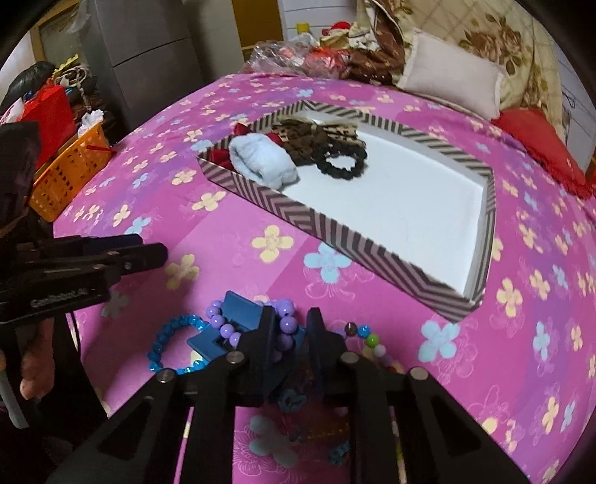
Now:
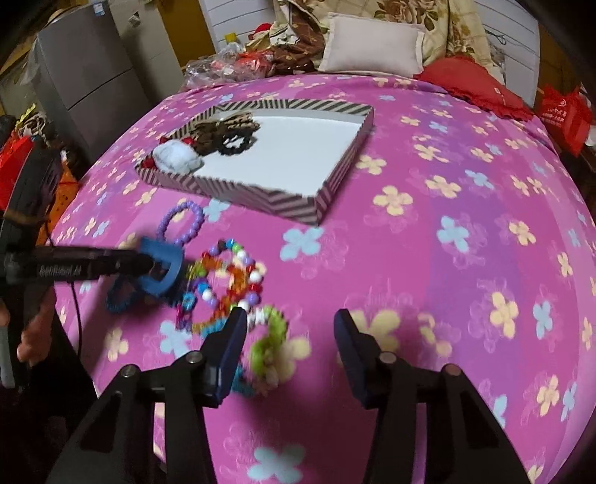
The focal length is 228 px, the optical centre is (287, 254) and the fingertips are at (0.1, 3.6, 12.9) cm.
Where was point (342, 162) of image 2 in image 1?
[485, 249]
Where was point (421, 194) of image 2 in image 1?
[527, 293]
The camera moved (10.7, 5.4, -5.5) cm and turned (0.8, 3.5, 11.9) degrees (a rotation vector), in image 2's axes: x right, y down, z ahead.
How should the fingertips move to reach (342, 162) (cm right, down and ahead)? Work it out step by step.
Match in image 1: (485, 249)
Lens distortion: too large to triangulate
Depth by eye ~ 20.8 cm
Right of the camera ~ 5.4 cm
Down from the camera ~ -9.2 cm
Offset = (right, down, depth) - fingertips = (5.4, -9.2, 20.8) - (0.1, 3.6, 12.9) = (5.3, -12.8, 7.9) cm
Is that point where the fingertips would close? no
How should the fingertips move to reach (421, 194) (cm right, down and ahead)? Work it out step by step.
Match in image 1: (527, 293)
Lens distortion: too large to triangulate
Depth by eye ~ 20.4 cm
Right of the camera ~ 14.1 cm
Down from the camera ~ -6.3 cm
Offset = (right, down, depth) - fingertips = (14.1, -6.3, 20.4) - (0.1, 3.6, 12.9) = (14.0, -9.9, 7.5) cm
Is that point where the fingertips would close? no
